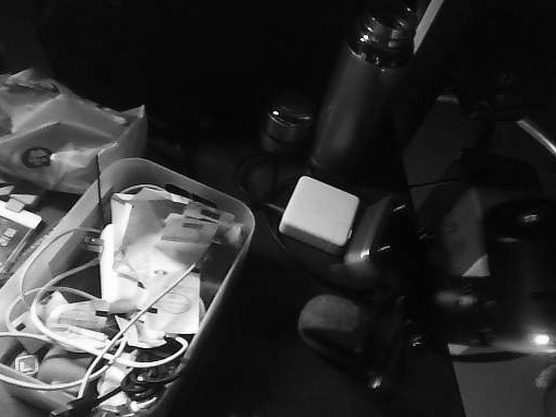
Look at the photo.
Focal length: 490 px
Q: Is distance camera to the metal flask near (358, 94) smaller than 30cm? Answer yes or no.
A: No.
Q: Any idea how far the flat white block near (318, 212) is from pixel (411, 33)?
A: 21.2cm.
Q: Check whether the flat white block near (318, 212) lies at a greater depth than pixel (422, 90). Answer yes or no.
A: No.
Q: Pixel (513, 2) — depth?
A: 166.2cm.
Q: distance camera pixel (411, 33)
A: 50.3cm.
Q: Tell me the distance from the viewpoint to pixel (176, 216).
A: 42.3cm.
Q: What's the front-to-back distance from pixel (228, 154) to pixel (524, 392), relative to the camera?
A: 75.3cm.
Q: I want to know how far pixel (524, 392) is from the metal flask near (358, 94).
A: 123.3cm.
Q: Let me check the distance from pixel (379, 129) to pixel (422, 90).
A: 34.1cm.
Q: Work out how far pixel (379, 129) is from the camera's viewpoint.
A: 59.3cm.
